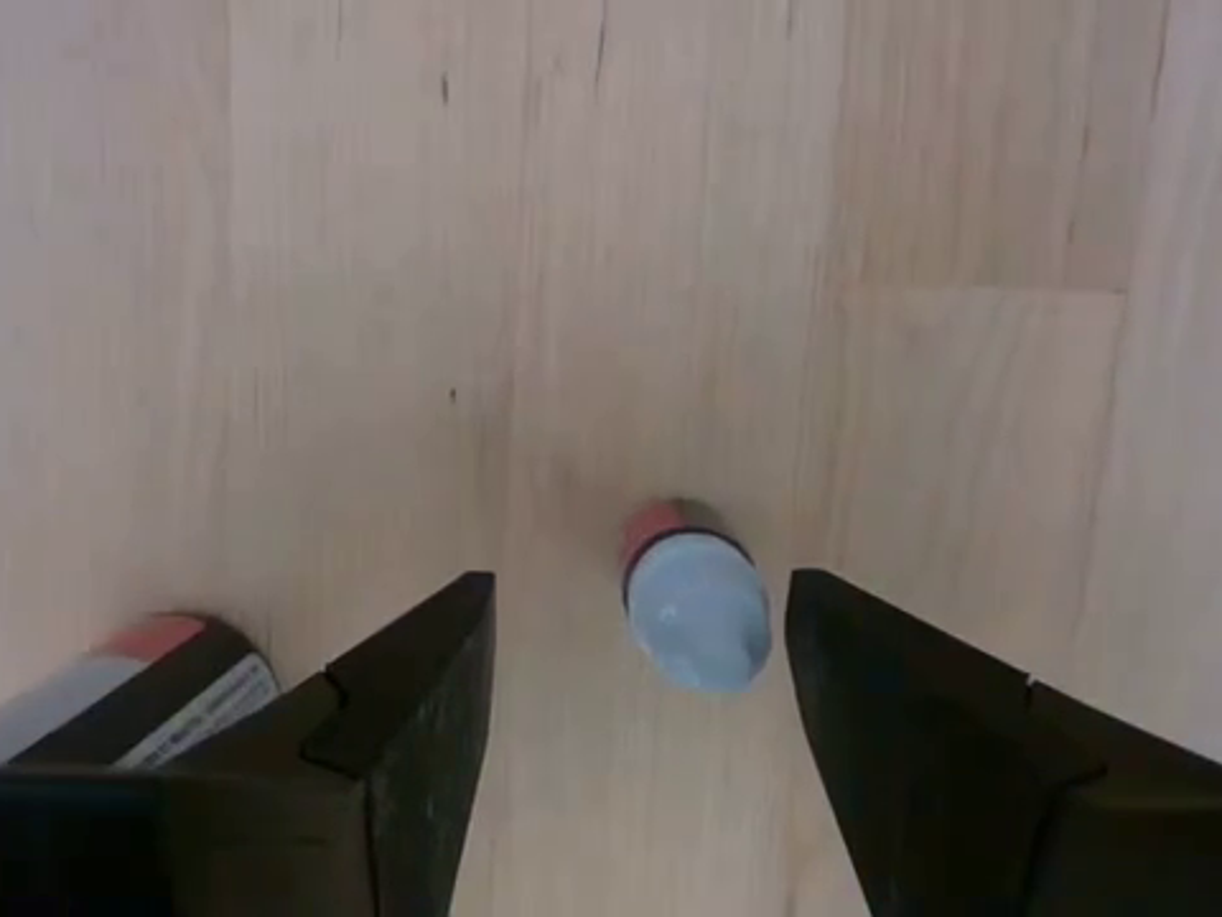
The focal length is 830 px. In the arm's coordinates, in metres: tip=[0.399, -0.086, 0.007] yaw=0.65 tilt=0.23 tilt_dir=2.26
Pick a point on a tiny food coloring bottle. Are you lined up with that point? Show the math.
Tiny food coloring bottle: at (693, 599)
Spot straight below the gripper: (612, 583)
Gap right in the image ≈ 0.008 m
Gap up in the image ≈ 0.007 m
Image right, in the arm's axes = (cos(yaw), sin(yaw)) = (cos(0.65), sin(0.65)) = (0.796, 0.605)
Image up, in the arm's axes = (-sin(yaw), cos(yaw)) = (-0.605, 0.796)
Move = gap right · image right + gap up · image up = 0.008 · (0.796, 0.605) + 0.007 · (-0.605, 0.796) = (0.002, 0.010) m
Target = tip + move = (0.399, -0.086) + (0.002, 0.010) = (0.401, -0.076) m
Length of the move = √(0.002² + 0.010²) = 0.010 m
Lined up (within 0.02 m)? 0.010 < 0.02, so yes
